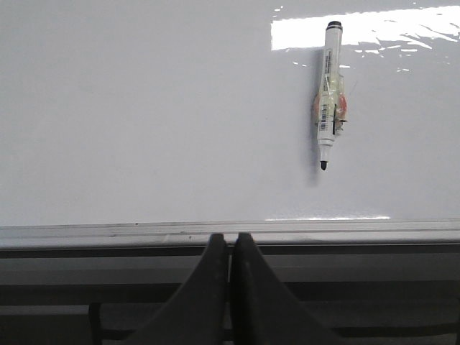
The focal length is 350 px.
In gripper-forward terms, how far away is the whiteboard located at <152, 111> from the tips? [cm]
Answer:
23.5
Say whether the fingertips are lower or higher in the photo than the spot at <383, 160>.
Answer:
lower
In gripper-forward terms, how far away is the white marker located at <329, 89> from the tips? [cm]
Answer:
21.7
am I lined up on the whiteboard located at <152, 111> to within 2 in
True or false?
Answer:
false
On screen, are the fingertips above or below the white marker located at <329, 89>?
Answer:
below
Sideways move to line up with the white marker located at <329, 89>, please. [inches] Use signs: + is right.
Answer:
3.6
